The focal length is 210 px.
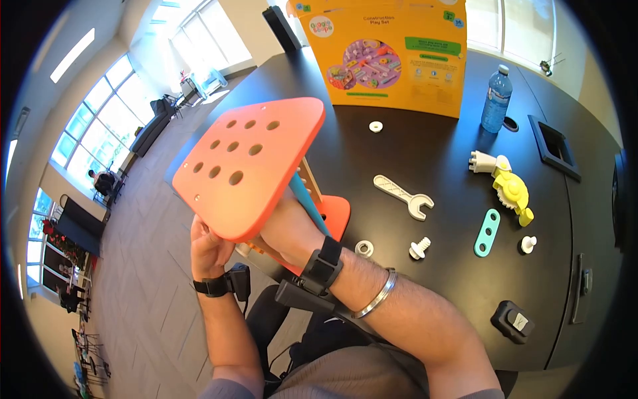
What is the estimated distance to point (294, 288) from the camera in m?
0.22

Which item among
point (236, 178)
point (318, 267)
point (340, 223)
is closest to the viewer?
point (236, 178)

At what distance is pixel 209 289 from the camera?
0.29 metres

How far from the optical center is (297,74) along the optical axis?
4.380 ft

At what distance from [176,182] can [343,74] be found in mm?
482

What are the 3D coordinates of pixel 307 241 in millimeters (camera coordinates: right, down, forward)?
(-10, 43, 218)

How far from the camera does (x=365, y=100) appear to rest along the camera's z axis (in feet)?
1.71

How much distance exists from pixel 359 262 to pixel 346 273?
1.9 centimetres

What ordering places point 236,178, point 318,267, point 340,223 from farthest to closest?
point 340,223 > point 318,267 > point 236,178

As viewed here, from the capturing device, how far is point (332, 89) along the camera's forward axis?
536mm

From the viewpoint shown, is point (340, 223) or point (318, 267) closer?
point (318, 267)

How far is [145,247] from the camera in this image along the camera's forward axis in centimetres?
179.5

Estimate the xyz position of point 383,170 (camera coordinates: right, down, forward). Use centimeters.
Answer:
(20.5, -9.3, 60.2)

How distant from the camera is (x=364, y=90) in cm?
49.5

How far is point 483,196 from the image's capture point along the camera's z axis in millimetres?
386

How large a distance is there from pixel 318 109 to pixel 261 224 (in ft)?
0.43

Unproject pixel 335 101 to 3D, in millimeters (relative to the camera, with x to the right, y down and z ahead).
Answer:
(57, -302, 569)

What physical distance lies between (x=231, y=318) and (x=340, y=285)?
23.0 cm

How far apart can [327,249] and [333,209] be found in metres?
0.18

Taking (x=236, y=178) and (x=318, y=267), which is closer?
(x=236, y=178)

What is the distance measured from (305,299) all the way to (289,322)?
0.91m

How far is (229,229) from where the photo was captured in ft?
0.50
